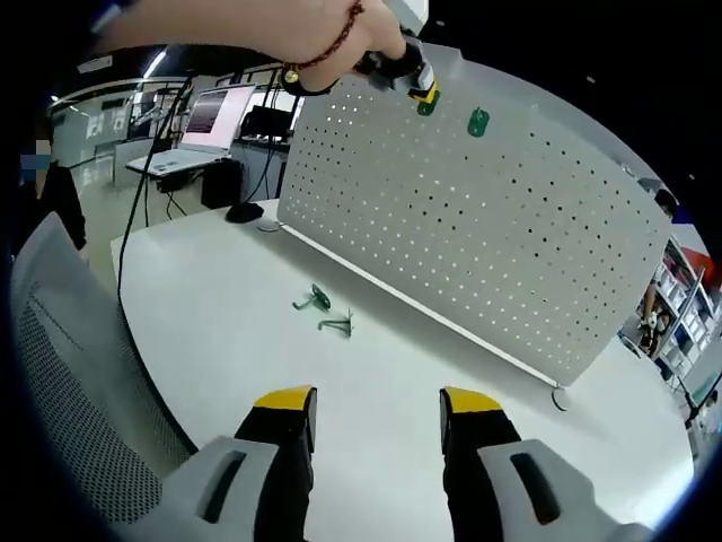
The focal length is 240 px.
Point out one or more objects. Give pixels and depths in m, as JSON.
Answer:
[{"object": "tabletop", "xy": [372, 361], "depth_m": 0.278}]

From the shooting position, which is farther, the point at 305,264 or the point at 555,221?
the point at 305,264

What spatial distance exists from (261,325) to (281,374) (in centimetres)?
7.4

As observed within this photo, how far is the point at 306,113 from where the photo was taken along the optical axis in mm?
385

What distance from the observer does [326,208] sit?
433mm

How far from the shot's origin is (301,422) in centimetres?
7.0

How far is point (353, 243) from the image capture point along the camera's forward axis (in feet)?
1.404

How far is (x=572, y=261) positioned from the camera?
0.840 feet

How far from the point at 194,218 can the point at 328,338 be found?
0.438 metres

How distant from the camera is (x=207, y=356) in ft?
0.657

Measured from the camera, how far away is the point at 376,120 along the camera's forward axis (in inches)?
13.00

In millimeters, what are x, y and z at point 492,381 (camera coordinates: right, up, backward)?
(176, -156, -301)

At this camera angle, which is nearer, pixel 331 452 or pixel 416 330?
pixel 331 452

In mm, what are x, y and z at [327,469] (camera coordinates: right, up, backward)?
(-40, -165, -152)

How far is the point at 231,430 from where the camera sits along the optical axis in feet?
0.490

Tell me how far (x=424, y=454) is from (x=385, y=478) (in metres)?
0.050

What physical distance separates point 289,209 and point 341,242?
0.154 meters

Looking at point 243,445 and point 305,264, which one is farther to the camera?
point 305,264
